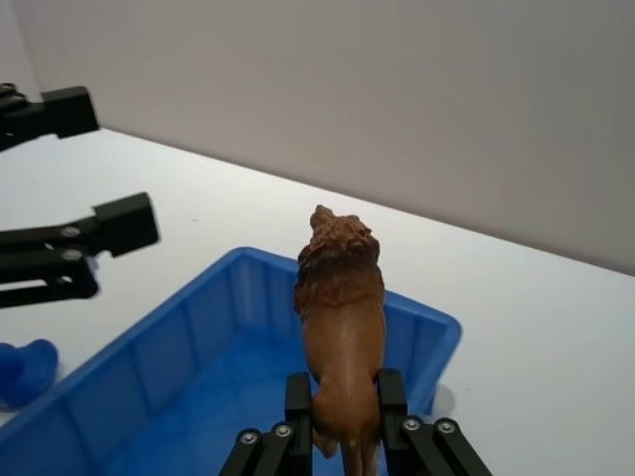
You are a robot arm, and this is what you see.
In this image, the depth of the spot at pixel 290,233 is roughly 0.523 m.
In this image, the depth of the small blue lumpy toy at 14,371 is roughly 0.318 m.
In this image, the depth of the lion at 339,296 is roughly 0.170 m.
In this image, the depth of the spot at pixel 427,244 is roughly 0.507 m.
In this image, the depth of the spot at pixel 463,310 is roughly 0.420 m.
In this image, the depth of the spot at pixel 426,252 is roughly 0.494 m.
